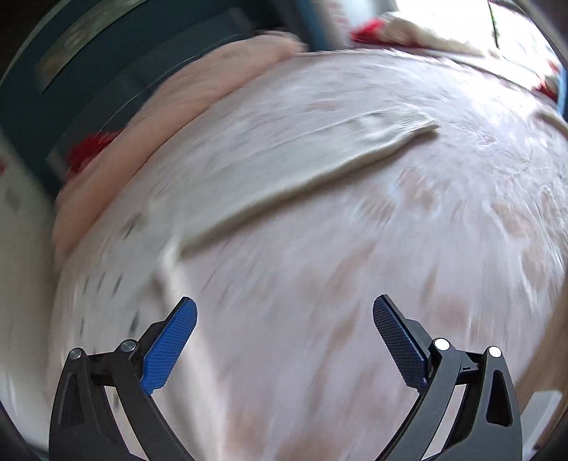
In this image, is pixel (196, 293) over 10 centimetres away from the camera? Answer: yep
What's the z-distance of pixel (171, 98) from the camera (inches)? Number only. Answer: 29.9
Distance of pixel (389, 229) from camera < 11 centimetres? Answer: nope
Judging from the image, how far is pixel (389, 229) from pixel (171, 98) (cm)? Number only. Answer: 105.4
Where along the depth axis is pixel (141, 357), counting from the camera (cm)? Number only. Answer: 5.9
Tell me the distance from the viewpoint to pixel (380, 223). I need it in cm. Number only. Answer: 18.6
